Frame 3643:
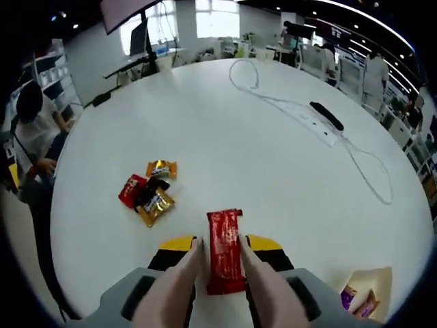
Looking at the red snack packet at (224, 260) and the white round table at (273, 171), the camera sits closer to the red snack packet.
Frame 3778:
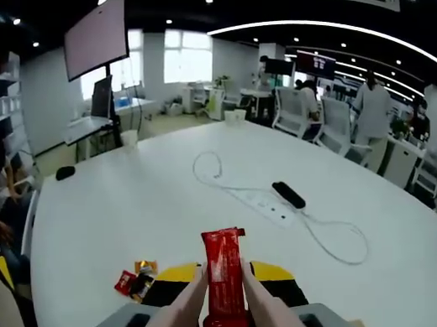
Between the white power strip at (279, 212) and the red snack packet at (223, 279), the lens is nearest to the red snack packet.
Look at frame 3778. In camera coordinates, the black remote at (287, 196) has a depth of seventeen inches.
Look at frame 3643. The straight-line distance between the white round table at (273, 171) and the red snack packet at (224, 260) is five inches.
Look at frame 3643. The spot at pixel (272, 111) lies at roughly eleven inches from the camera.
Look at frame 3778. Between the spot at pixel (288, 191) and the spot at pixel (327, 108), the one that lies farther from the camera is the spot at pixel (327, 108).
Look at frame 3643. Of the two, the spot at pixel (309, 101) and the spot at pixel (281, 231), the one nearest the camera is the spot at pixel (281, 231).
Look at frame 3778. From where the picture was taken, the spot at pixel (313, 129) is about seventy-one inches away.
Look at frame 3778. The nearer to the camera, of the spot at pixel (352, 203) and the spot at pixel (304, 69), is the spot at pixel (352, 203).
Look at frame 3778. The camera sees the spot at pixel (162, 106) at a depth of one hundred eighty-seven inches.
